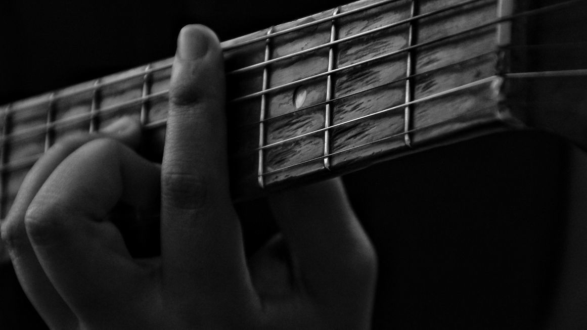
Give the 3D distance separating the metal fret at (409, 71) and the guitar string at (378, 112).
1.5 centimetres.
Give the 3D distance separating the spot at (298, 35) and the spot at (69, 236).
9.9 centimetres.
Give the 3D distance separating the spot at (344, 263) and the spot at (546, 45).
13.7 centimetres.
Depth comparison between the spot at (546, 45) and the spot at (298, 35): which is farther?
The spot at (298, 35).
